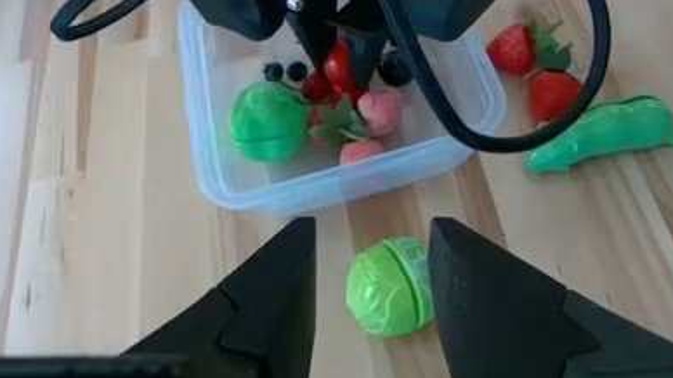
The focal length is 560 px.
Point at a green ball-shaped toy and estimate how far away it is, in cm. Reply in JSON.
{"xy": [384, 286], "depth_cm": 29.0}
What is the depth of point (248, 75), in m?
0.428
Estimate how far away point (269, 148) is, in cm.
34.7
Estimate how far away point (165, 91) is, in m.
0.434
